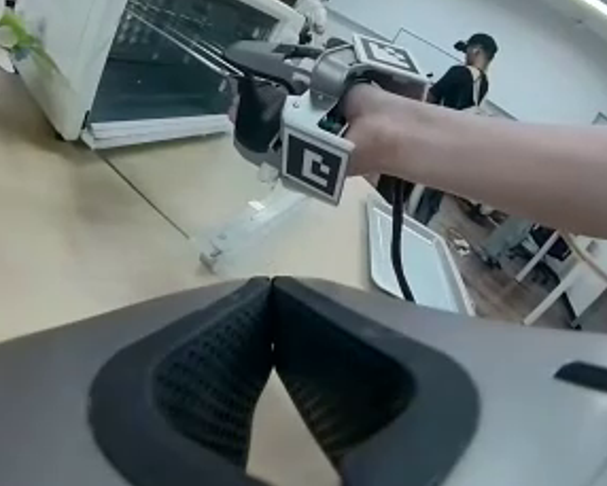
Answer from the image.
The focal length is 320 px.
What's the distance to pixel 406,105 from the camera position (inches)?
8.7 inches

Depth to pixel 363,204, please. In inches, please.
27.1 inches

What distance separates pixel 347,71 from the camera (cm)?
21.9 centimetres

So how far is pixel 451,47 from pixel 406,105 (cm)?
489.7 centimetres

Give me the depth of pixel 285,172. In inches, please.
9.9 inches

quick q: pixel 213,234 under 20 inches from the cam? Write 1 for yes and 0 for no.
1

